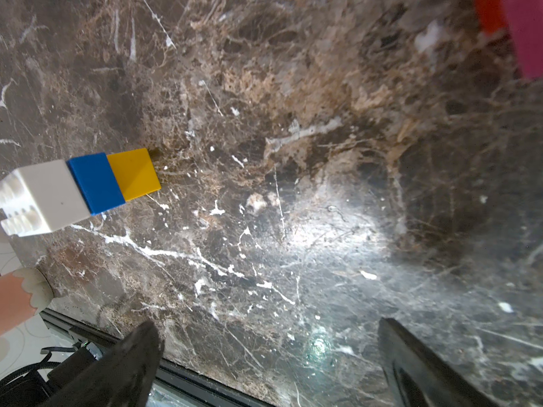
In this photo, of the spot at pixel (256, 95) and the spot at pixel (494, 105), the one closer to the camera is the spot at pixel (494, 105).
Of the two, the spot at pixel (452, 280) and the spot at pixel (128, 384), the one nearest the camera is the spot at pixel (128, 384).
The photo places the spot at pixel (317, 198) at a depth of 12.8 cm.
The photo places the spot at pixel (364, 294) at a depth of 13.5 cm.
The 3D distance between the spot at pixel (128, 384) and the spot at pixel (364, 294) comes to 11.9 cm.
